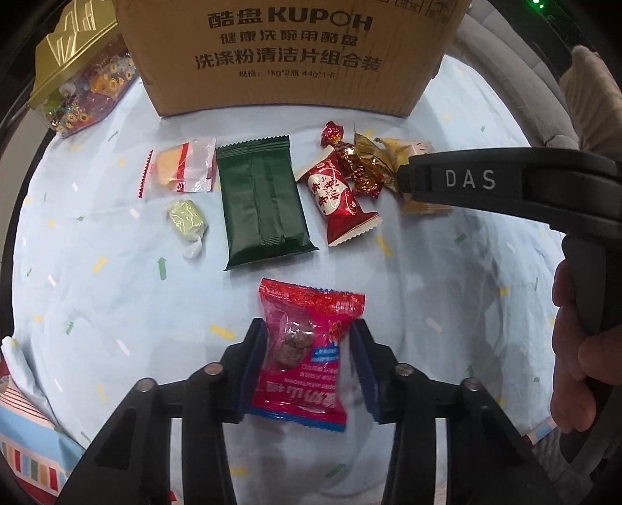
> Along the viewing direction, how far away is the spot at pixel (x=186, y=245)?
around 13.6 cm
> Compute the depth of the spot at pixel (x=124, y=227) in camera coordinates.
around 13.5 cm
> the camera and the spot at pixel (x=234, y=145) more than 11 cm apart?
yes
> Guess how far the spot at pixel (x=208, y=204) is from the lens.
around 14.4 cm
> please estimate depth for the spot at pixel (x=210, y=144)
around 14.8 cm
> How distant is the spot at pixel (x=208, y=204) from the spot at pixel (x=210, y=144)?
around 4.8 cm
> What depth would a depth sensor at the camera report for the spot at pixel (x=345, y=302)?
around 12.3 cm
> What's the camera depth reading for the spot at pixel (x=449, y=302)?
around 14.1 cm
